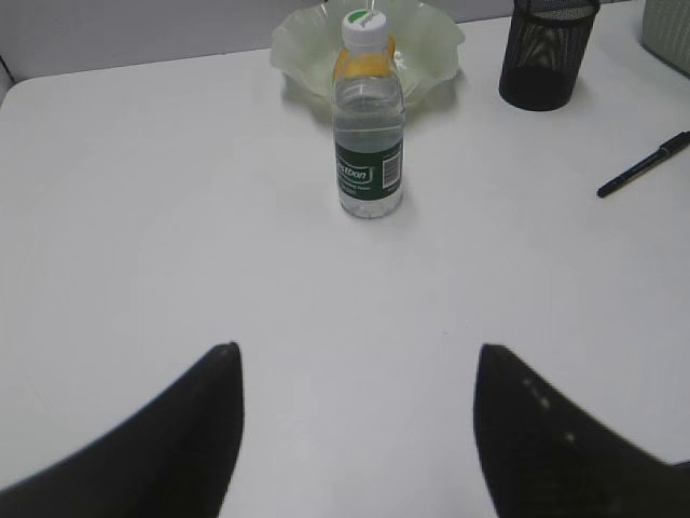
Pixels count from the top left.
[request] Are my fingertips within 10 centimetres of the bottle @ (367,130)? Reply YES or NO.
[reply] NO
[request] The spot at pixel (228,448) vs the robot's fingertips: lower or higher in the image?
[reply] lower
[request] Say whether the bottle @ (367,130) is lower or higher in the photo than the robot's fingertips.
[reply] higher
